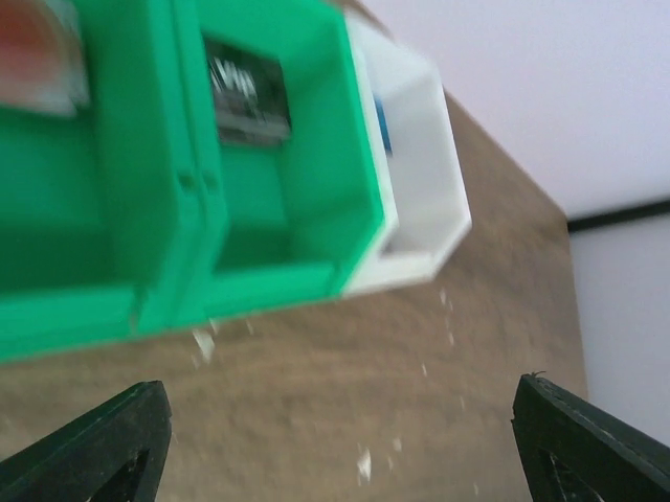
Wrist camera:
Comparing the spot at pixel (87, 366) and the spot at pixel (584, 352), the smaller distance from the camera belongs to the spot at pixel (87, 366).
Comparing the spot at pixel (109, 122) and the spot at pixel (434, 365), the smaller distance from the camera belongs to the spot at pixel (109, 122).
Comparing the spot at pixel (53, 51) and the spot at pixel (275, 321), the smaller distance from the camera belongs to the spot at pixel (53, 51).
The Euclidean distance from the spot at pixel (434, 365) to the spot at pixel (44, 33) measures 0.379 m.
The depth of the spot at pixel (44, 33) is 0.187 m.
